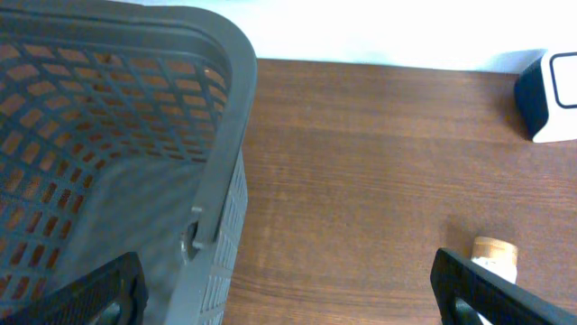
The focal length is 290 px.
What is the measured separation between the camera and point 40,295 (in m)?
0.373

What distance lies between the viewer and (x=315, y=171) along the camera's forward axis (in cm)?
47.2

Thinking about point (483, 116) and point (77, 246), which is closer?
point (77, 246)

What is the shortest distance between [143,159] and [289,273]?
0.956 ft

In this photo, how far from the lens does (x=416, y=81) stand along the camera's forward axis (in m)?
0.539

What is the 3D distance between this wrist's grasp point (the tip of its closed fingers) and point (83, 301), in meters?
0.056

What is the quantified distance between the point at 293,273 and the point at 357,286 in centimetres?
8.9

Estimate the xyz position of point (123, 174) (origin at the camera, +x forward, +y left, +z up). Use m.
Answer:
(0.465, 0.266, -0.018)

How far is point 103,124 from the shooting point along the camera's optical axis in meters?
0.391

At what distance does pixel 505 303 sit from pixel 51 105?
18.05 inches

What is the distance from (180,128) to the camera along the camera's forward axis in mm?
373

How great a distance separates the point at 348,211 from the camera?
17.45 inches

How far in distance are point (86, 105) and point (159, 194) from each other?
0.161 meters

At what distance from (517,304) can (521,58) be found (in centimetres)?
60.8

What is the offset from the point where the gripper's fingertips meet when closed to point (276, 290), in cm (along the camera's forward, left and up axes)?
(30.6, 1.7, -14.0)

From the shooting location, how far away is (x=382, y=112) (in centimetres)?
51.4

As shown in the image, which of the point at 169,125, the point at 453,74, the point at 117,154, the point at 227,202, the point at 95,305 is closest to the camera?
the point at 95,305

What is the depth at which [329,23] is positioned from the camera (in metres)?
0.487

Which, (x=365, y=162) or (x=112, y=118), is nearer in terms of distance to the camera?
(x=112, y=118)

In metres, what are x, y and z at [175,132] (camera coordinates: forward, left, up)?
(0.382, 0.149, 0.041)

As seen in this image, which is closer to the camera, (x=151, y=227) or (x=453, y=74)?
(x=151, y=227)

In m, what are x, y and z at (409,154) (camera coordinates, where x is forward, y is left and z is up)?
(0.479, -0.197, 0.014)

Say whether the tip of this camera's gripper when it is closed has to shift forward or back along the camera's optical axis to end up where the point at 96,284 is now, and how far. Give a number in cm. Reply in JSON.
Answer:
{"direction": "back", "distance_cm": 1.9}

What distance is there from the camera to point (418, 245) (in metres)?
0.420

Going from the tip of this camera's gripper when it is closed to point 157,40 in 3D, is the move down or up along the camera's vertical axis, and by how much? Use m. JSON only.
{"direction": "up", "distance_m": 0.133}

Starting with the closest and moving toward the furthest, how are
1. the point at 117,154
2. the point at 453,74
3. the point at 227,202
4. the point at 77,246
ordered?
the point at 227,202
the point at 77,246
the point at 117,154
the point at 453,74

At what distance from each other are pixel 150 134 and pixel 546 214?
0.585 metres
